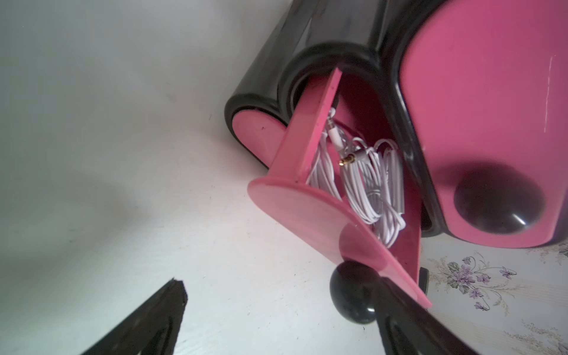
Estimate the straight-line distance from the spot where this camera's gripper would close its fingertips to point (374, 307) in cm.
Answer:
4.7

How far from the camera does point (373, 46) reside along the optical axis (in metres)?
0.080

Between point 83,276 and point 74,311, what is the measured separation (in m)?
0.016

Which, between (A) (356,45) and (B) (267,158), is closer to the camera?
(A) (356,45)

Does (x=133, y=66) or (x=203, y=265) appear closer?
(x=133, y=66)

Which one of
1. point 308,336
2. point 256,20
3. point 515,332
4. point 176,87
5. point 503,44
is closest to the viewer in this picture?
point 503,44

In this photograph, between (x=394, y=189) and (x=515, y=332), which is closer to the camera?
(x=394, y=189)

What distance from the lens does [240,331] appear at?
0.164 metres

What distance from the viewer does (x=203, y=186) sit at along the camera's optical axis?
0.496 ft

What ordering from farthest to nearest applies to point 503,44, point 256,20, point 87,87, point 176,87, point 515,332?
point 515,332 > point 256,20 > point 176,87 > point 87,87 > point 503,44

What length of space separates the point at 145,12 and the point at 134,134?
7.8cm

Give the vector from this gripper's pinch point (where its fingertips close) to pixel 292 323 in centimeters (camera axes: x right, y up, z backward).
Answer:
(1.2, -9.5, -11.2)

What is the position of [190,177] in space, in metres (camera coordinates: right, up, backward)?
(-0.066, -0.002, -0.145)

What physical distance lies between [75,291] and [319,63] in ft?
0.522

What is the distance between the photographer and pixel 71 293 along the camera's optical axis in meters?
0.100

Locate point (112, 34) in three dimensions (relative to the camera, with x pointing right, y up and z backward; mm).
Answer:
(-100, 79, -118)

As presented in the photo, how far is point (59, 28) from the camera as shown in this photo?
0.103 metres

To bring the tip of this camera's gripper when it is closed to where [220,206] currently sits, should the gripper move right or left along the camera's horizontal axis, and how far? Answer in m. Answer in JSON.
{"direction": "left", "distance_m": 0.048}

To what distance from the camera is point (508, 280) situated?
18.01 inches

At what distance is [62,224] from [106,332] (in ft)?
0.194

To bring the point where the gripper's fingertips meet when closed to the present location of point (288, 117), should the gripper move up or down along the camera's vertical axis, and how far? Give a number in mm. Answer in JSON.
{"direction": "up", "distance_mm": 83}

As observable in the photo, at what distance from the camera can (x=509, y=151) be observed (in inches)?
3.42

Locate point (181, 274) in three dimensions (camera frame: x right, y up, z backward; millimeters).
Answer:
(-68, -63, -136)

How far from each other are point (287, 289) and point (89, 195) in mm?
178

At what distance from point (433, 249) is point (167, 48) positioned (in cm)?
71.3

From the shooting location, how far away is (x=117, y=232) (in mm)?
114

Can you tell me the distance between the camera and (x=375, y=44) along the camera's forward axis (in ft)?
0.261
